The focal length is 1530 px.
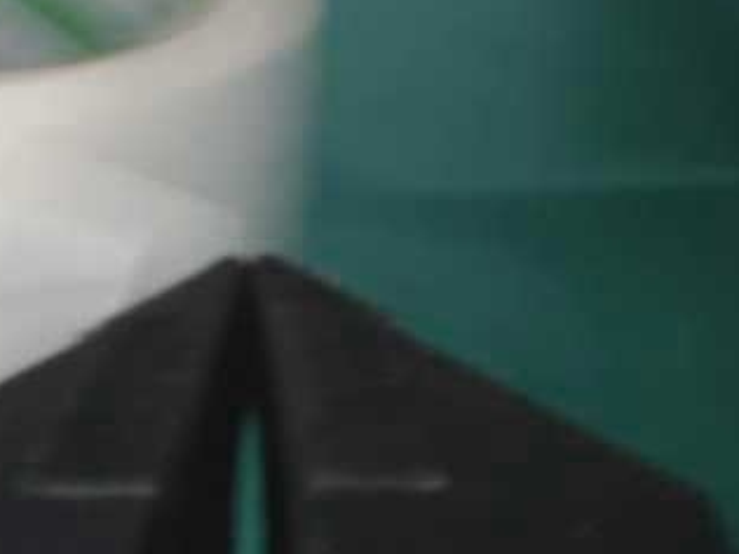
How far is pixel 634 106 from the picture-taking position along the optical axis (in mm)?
616

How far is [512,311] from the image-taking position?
509 millimetres

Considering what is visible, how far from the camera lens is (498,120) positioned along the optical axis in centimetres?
59.1

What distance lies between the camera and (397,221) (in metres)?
0.532

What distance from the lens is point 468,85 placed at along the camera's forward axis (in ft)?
1.985

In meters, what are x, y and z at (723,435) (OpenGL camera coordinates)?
(0.109, -0.049, -0.483)

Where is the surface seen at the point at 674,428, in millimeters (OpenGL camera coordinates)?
(94, -47, -482)

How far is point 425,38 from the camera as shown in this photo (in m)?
0.625

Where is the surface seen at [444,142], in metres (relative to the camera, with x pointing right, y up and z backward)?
(0.028, 0.050, -0.573)

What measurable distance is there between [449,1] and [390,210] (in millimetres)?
151

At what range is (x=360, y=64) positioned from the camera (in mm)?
602

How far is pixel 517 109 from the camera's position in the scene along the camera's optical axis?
1.964ft

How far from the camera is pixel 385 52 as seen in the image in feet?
2.006
